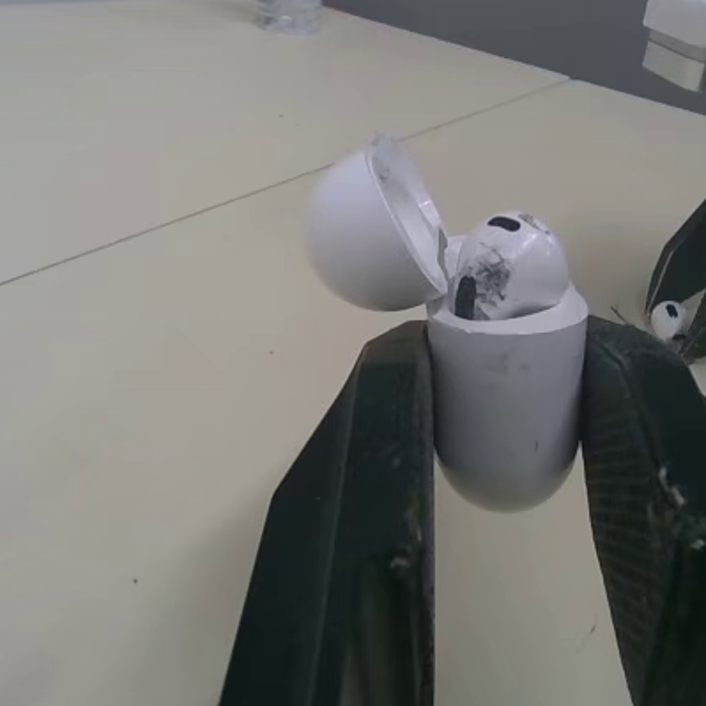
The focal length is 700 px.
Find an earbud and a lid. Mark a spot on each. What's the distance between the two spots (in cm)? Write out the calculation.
Earbud: pixel (512, 271), depth ≈ 8.0 cm
Lid: pixel (374, 232), depth ≈ 8.1 cm
Gap in the image plane ≈ 1.6 cm
Depth gap = 8.1 − 8.0 = 0.1 cm
Total distance = √(gap in the image plane² + depth gap²) = √(1.6² + 0.1²) = 1.6 cm
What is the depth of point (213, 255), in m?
0.295
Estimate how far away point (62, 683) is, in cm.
14.3
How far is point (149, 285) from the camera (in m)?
0.269
